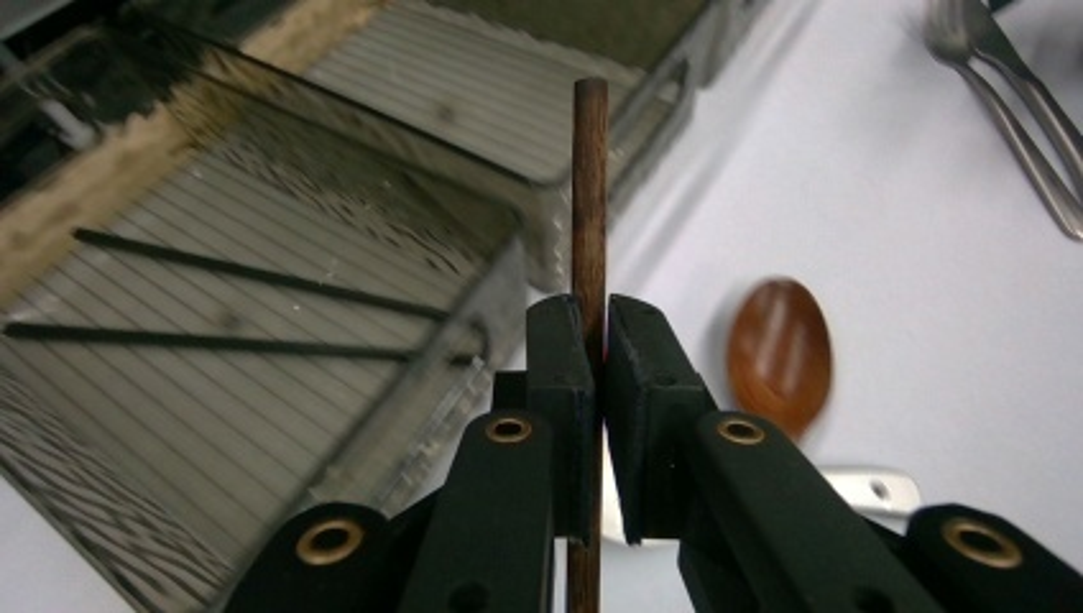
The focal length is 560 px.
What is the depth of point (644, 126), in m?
0.268
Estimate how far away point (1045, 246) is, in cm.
26.4
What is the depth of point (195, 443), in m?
0.237
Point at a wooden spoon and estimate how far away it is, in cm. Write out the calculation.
Position in the image: (780, 340)
Edge pixels: (734, 324), (828, 380)
Span in pixels = sqrt((828 - 734)**2 + (380 - 324)**2) = 109 px
Actual span ~ 4.2 cm
Depth = focal length * actual span / span in pixels = 560 * 4.2 / 109 = 21.6 cm
